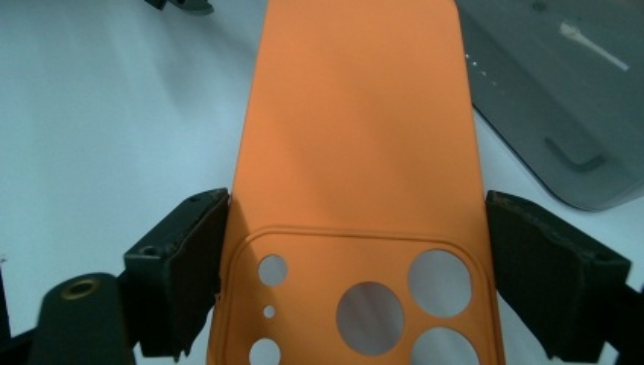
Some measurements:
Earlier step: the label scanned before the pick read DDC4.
(1) Give an estimate of the distance between the point at (278, 143) and the point at (555, 92).
Solution: approx 16.7 cm
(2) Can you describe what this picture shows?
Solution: Two black gripper fingers are on either side of a flat orange case with round holes above a pale surface, with part of a grey object at the upper right.
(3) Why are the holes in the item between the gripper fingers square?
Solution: They are round, not square.
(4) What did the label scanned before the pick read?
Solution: The label read DDC4.
(5) Quick check: how far is the point at (299, 297) from the point at (111, 92)?
Solution: Straight line: 17.8 cm.
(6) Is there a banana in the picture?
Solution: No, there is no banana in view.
(7) What's the distance to the point at (555, 92) from the camera position?
Solution: Its depth is about 17.6 cm.
